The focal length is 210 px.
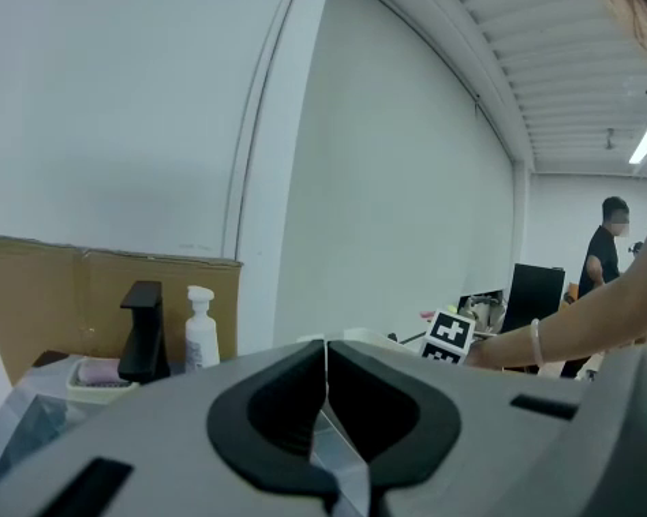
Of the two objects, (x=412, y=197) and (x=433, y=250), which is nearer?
(x=412, y=197)

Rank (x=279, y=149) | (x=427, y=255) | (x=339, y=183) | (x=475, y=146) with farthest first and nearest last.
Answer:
(x=475, y=146)
(x=427, y=255)
(x=339, y=183)
(x=279, y=149)

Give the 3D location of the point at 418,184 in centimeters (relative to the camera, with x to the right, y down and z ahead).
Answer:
(52.4, -40.2, 102.6)

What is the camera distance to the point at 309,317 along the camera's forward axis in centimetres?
78.1

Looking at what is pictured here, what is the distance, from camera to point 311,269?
0.749 m

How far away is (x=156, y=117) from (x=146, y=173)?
0.117 m

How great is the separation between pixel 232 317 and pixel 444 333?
0.391 m

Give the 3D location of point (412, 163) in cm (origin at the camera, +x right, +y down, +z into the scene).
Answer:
(47.9, -50.7, 97.5)

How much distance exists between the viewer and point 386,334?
1.089 meters

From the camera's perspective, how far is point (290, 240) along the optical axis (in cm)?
68.3

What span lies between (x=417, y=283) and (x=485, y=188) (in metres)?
1.446

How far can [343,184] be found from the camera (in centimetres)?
76.2

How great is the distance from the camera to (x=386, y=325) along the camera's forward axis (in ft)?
3.515

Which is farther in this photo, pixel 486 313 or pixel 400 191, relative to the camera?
pixel 486 313

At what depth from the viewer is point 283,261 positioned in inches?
26.87

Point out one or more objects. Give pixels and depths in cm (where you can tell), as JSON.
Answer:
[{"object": "white spray bottle", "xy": [199, 328], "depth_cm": 27.4}, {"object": "black faucet", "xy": [141, 330]}, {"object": "cardboard sheet", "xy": [55, 285]}]

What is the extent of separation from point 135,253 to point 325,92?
80.2 centimetres

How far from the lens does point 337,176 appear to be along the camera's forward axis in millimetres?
741
